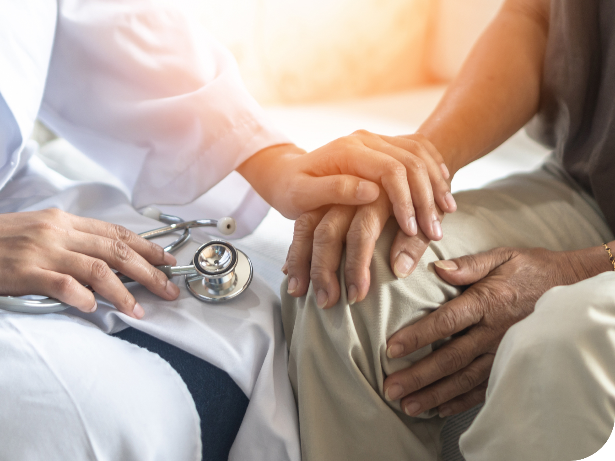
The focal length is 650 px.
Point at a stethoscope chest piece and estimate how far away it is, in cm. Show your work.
Location: (219, 272)
Endpoints: (189, 291), (246, 255)
Apparent size = √((246 - 189)² + (291 - 255)²) = 67 px
True size ≈ 4.4 cm
Depth = focal length · true size / apparent size = 650 · 4.4 / 67 = 42.7 cm
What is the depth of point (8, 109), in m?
0.464
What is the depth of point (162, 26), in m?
0.502
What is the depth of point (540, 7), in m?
0.551
